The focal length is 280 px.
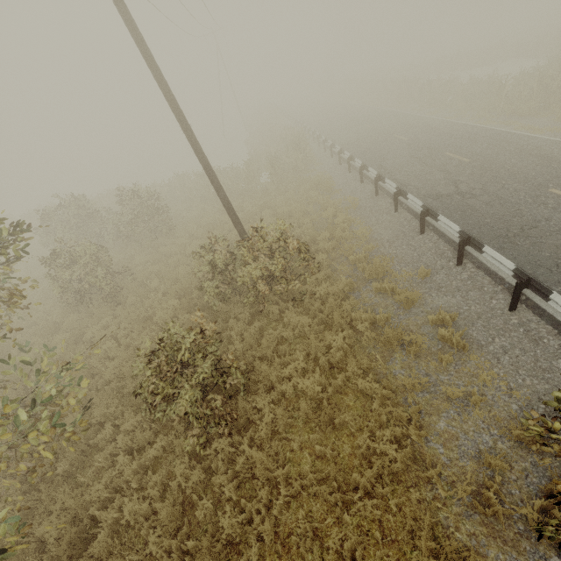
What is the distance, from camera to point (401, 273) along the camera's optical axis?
27.0 feet

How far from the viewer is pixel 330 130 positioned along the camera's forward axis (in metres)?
25.6

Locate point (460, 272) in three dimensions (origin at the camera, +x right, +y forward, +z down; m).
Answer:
(4.99, 7.77, -0.23)

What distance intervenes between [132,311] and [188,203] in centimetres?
1075

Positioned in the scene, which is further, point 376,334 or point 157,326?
point 157,326

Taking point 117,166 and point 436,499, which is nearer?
point 436,499

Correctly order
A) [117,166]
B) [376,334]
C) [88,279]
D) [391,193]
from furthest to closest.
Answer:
[117,166] > [391,193] > [88,279] > [376,334]

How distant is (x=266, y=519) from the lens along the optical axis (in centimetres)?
438

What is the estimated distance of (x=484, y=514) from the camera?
399 centimetres

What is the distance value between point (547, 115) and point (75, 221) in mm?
25818

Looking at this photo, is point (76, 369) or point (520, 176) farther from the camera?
point (520, 176)

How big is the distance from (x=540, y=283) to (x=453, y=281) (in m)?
1.95

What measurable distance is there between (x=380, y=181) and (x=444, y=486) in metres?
11.3

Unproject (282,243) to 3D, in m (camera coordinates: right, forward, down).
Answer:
(0.06, 7.76, -1.03)

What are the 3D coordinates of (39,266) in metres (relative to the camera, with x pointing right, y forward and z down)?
(-15.37, 17.92, -0.87)

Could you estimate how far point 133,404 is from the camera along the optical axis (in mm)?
7547

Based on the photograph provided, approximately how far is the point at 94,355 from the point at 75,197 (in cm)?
1062

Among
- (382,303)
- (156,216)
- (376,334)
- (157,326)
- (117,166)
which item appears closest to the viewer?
(376,334)
